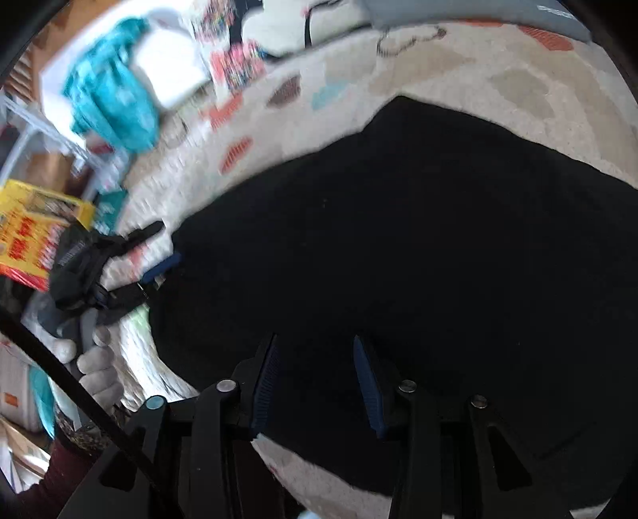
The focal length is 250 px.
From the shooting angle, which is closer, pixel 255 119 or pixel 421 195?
pixel 421 195

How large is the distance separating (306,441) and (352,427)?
0.03 m

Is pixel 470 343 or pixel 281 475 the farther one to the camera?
pixel 281 475

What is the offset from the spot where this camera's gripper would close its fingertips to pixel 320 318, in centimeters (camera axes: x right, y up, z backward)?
(0.2, 1.1, -1.4)

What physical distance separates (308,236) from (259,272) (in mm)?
44

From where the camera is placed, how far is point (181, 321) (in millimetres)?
194

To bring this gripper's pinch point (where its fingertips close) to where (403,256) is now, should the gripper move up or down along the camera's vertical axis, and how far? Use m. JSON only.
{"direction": "up", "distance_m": 0.046}

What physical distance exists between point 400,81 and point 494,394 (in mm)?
248

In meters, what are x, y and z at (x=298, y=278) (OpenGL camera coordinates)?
(-0.012, -0.002, -0.159)

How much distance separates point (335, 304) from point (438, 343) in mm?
62

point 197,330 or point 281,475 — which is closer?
point 281,475

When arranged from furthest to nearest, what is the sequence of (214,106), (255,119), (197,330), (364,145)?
(214,106)
(255,119)
(197,330)
(364,145)

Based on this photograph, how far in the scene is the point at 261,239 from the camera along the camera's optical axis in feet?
0.59

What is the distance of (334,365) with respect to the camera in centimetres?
13.0

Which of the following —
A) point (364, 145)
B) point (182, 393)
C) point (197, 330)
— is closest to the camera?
point (364, 145)

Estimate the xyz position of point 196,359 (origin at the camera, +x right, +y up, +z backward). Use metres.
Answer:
(-0.094, -0.067, -0.170)

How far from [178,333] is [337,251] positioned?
15.5 cm

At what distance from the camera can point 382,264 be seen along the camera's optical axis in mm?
133

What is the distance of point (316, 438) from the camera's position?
0.12m

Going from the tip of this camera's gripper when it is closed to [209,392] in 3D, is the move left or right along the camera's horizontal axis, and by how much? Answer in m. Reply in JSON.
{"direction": "left", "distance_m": 0.037}

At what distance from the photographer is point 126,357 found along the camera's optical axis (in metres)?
0.31

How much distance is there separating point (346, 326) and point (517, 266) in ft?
0.33

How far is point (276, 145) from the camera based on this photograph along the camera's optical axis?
244 millimetres

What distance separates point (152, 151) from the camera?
0.47m

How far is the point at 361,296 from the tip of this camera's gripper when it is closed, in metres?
0.04

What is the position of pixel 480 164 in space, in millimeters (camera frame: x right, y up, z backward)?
(87, 58, -99)

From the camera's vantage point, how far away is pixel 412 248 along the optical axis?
0.411 ft
